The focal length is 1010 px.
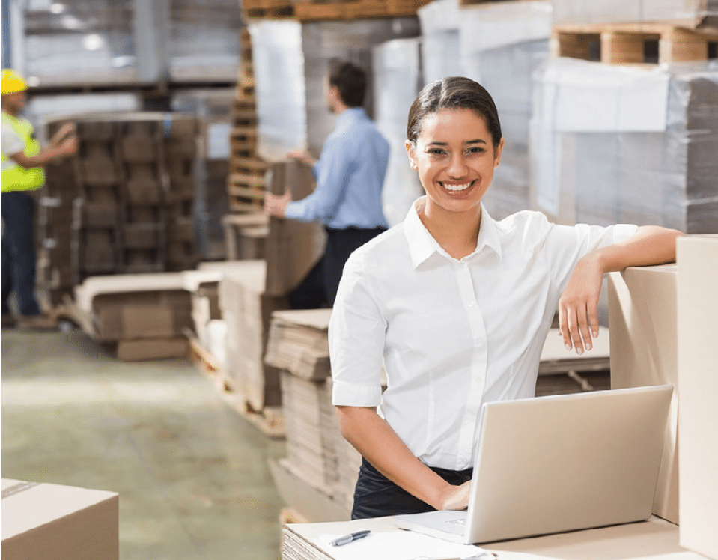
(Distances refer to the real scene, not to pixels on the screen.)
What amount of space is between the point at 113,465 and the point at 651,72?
317 centimetres

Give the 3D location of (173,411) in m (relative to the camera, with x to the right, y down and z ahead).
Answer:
(-1.08, 0.77, 5.90)

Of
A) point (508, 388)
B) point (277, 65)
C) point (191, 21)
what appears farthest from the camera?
point (191, 21)

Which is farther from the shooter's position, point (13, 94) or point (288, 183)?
point (13, 94)

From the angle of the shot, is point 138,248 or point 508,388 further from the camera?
point 138,248

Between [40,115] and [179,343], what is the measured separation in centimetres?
414

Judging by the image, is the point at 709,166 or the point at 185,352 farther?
the point at 185,352

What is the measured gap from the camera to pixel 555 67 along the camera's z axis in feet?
11.4

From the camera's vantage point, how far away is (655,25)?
304 cm

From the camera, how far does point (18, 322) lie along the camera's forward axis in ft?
28.2

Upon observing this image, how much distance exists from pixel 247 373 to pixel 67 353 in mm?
2411

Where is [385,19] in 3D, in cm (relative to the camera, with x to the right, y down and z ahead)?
(16, -154, 599)

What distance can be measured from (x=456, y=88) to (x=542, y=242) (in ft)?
1.22

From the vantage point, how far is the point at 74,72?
32.0 ft

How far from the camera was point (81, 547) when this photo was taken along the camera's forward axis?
2.07m

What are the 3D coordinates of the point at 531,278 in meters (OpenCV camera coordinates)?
(0.33, 0.00, 1.92)

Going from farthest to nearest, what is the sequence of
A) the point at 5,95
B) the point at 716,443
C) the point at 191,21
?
the point at 191,21 > the point at 5,95 > the point at 716,443

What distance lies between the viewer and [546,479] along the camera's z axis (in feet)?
5.02

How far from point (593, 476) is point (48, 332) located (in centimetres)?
741

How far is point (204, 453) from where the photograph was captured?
5090 millimetres

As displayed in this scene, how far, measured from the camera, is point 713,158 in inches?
114

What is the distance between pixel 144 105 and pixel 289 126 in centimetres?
438

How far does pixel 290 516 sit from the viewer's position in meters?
3.79
